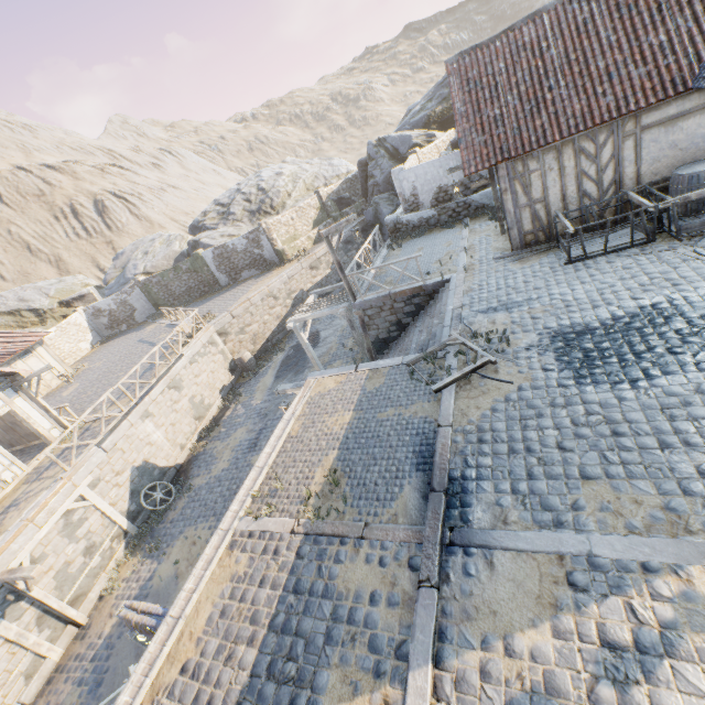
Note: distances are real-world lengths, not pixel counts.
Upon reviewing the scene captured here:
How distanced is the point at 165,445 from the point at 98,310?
21.3m

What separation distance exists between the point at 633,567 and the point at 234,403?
17.0 m

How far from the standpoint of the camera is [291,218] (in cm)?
2689

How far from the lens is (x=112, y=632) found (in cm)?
1012

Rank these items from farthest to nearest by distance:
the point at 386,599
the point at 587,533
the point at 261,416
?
the point at 261,416
the point at 386,599
the point at 587,533

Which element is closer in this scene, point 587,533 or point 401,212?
point 587,533

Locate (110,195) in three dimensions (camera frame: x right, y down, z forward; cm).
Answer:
(-3653, -2371, 5325)

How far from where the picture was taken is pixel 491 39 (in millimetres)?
11031

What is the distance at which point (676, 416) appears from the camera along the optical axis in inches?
207

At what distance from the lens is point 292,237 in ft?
88.9

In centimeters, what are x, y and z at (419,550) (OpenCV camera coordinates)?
(98, 291, 519)

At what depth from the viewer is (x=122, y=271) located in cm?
3375

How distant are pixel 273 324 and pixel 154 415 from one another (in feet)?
31.4

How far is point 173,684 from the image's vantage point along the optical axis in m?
5.05

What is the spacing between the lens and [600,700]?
3.36m

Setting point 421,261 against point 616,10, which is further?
point 421,261

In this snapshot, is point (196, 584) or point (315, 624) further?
point (196, 584)

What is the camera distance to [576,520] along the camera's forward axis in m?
4.67

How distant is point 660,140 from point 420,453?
10433 millimetres

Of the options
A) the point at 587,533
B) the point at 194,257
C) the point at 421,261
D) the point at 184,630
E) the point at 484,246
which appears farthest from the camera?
the point at 194,257

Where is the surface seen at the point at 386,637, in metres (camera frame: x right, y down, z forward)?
(0.43, 3.61, 4.47)

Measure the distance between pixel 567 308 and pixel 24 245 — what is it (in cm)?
6503

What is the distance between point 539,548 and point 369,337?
1113 centimetres
